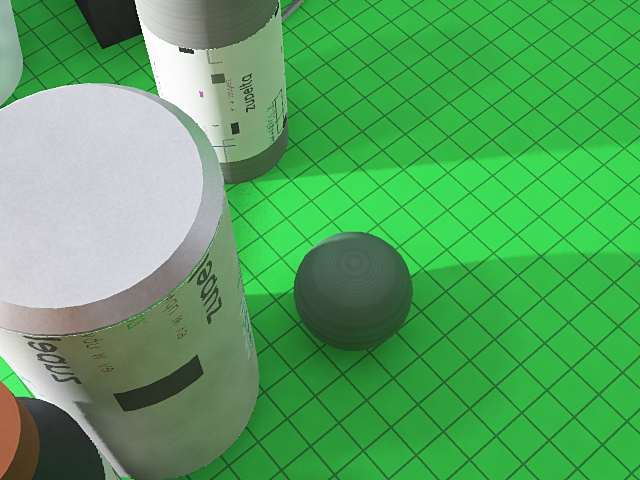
Question: What's the depth of the spot at pixel (93, 12) in this frame?
Answer: 13.9 inches.

Question: What is the distance between the can at (124, 276) and the spot at pixel (357, 247), measured point to point?
Answer: 4.4 inches.

Question: How far is the spot at pixel (358, 269) located from the ball at (353, 291)?
Answer: 0.3 inches.

Question: Can you tell how far the can at (124, 276) is from the camera?
Answer: 7.0 inches.

